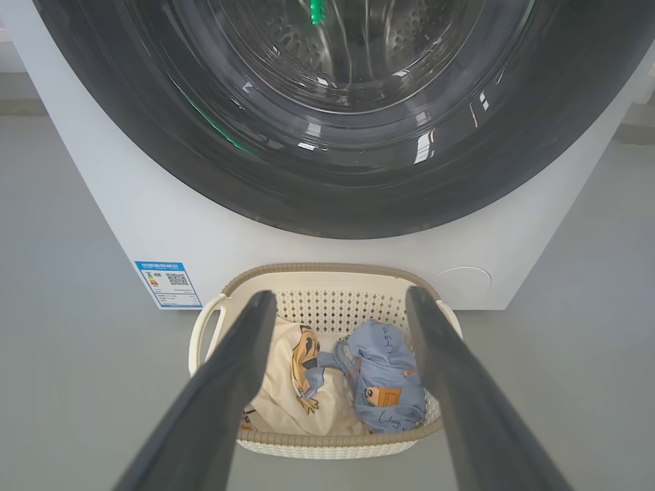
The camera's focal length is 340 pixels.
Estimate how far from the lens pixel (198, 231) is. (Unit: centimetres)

Depth: 43.8 cm.

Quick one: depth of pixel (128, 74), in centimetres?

I'd estimate 28.6 cm.

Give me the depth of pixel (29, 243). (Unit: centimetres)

That's 68.4 cm.

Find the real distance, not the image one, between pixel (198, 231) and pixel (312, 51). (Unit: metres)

The distance is about 0.256 m.

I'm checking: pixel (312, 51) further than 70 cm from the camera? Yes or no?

no

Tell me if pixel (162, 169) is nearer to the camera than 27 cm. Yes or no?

no

